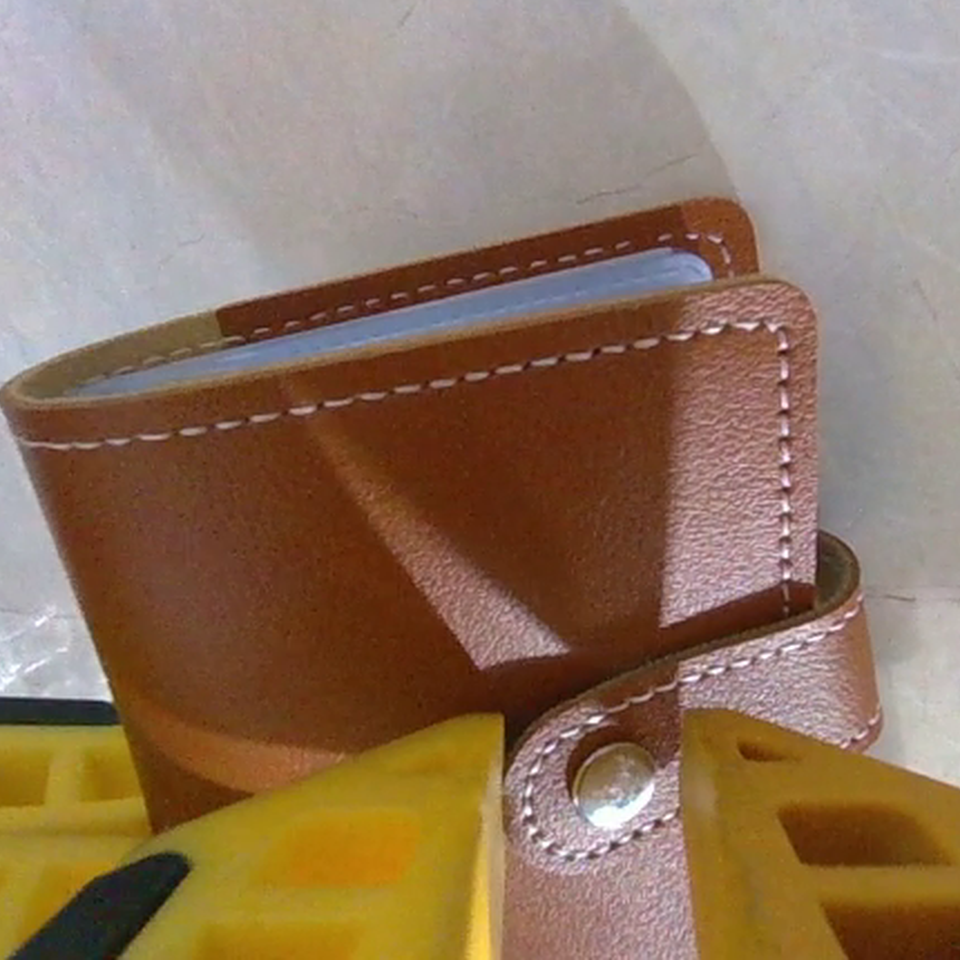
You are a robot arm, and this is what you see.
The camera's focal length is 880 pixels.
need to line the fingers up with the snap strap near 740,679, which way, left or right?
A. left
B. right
B.
